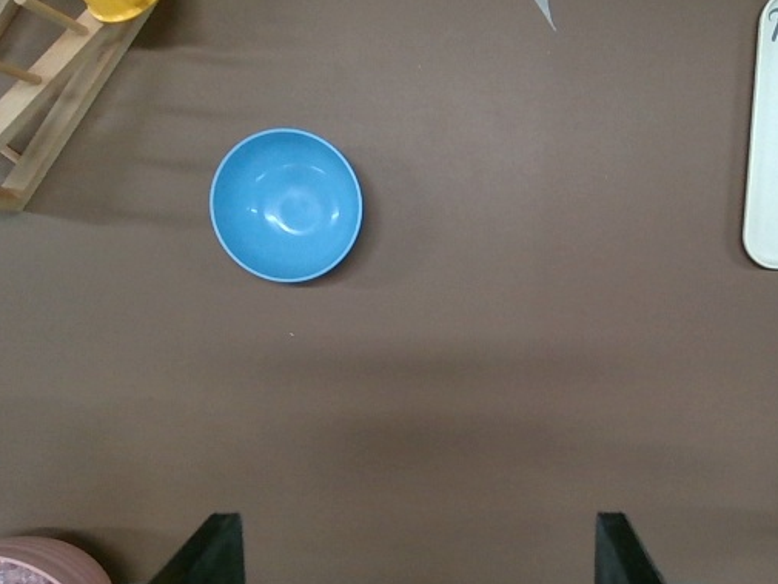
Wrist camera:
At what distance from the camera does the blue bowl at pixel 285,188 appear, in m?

0.560

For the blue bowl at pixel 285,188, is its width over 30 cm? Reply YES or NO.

NO.

